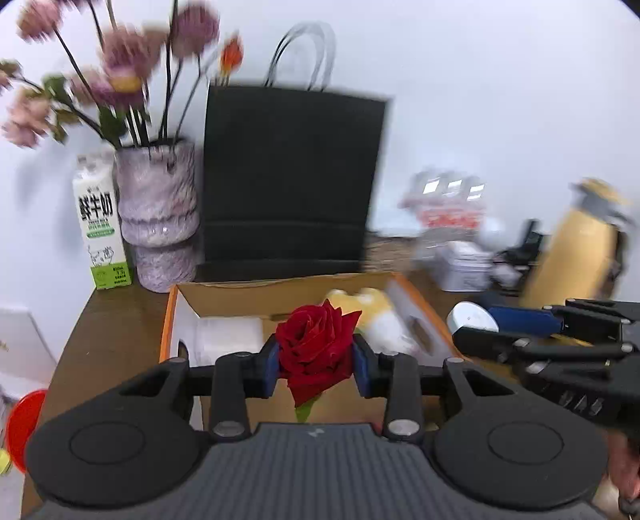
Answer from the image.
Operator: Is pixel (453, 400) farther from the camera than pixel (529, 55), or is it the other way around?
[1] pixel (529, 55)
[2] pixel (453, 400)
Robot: 1
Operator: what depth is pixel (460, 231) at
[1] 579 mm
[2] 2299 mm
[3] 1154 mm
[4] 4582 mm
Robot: 1
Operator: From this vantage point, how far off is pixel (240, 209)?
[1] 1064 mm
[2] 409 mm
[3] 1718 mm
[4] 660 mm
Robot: 2
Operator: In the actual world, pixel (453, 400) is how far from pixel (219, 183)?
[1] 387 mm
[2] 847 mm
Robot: 1
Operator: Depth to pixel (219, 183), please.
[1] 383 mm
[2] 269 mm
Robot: 1
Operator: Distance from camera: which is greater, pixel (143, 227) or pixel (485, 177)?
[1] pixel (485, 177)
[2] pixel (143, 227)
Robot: 1
